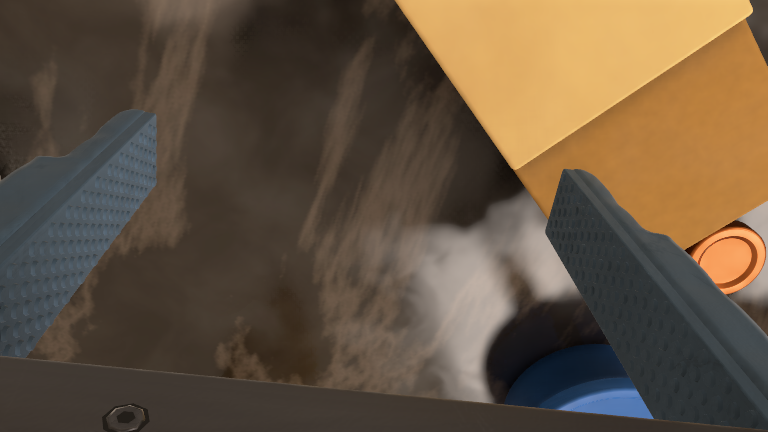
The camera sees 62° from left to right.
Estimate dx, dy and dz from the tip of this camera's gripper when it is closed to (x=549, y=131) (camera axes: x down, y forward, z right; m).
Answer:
(-0.019, 0.033, 0.070)

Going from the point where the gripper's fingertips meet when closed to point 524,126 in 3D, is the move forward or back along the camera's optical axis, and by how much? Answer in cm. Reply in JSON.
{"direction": "forward", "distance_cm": 3.2}

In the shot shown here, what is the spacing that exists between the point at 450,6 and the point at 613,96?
0.069m

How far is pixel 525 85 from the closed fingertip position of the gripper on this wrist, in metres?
0.073

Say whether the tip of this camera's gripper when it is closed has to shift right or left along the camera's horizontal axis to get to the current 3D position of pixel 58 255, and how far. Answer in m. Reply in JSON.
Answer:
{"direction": "left", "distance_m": 0.061}

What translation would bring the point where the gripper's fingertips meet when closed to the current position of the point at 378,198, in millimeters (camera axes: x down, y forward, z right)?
(4, 107, 5)

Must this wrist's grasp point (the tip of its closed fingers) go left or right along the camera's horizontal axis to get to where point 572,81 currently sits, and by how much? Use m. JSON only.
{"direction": "right", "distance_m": 0.076}

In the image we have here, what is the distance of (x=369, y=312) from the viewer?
34.3cm

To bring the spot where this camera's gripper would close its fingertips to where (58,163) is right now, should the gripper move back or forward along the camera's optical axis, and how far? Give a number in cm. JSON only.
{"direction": "back", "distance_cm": 5.7}

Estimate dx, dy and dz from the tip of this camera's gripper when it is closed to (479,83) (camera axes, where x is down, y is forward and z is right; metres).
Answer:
(-0.035, 0.025, 0.042)

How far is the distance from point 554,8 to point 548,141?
48mm

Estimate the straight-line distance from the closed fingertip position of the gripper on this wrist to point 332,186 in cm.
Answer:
10.5

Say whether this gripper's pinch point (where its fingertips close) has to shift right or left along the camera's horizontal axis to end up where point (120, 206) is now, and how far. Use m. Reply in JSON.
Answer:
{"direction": "left", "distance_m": 0.063}

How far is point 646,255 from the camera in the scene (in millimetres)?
156

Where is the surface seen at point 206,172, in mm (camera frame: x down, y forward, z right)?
(-21, 305, -84)

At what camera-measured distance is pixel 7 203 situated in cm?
13.0

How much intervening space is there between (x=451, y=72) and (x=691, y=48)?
0.283 ft

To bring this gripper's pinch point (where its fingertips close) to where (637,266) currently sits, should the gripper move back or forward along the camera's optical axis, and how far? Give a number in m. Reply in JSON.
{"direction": "back", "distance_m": 0.055}

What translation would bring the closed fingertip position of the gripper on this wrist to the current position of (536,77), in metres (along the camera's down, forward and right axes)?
(-0.037, 0.024, 0.063)

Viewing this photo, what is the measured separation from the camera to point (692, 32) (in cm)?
22.7
